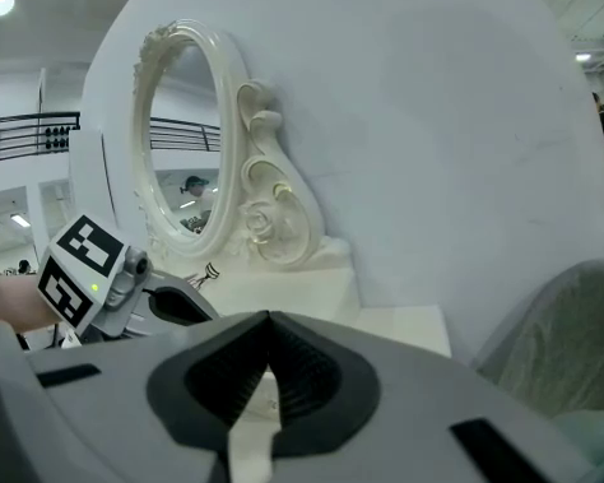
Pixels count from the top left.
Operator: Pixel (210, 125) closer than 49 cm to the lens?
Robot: yes
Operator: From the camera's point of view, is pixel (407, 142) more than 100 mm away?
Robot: yes
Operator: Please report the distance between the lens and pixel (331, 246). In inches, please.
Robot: 11.4 in
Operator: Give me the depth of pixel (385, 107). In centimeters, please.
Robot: 22.4 cm
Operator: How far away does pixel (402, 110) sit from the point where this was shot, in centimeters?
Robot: 21.7 cm
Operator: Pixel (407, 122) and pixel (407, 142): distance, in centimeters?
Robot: 2.6 cm
